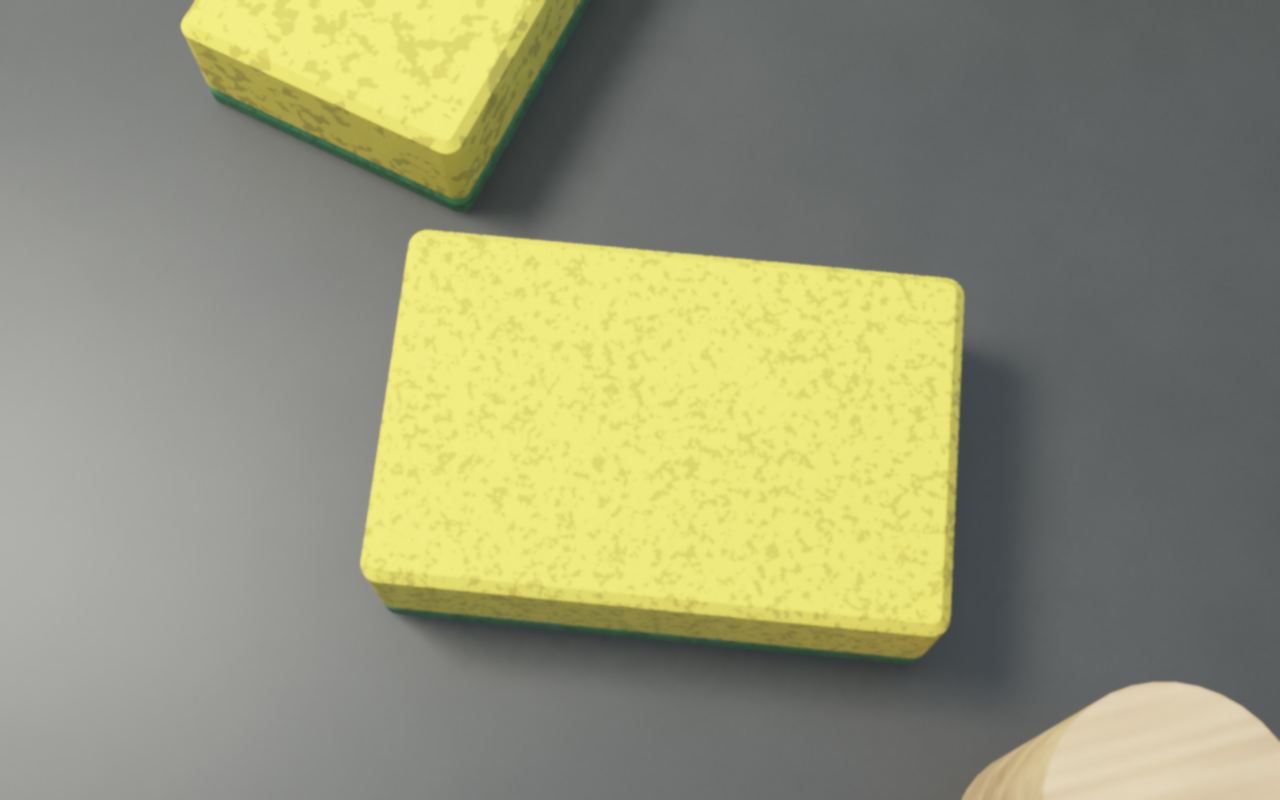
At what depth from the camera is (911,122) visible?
39.5 centimetres

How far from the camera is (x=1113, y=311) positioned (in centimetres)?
38.1

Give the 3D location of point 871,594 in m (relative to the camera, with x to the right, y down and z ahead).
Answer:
(0.043, 0.036, 0.327)

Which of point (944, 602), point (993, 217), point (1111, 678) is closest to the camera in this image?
point (944, 602)

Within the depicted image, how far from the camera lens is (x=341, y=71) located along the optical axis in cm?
36.2

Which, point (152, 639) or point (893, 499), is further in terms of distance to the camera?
point (152, 639)

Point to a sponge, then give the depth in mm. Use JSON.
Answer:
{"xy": [669, 448], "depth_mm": 335}

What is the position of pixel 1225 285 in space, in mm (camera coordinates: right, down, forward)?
(128, -25, 383)

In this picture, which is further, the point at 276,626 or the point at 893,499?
the point at 276,626

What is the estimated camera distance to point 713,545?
32.9 cm

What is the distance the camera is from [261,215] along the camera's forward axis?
387 mm

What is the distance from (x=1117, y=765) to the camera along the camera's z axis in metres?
0.27

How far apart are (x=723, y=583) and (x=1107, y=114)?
0.494ft

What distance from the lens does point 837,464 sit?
1.097ft

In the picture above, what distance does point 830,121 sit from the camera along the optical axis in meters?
0.40

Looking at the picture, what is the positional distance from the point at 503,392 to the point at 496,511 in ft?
0.08

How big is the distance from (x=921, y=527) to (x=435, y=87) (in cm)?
13.4

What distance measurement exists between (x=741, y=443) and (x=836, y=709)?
61 mm
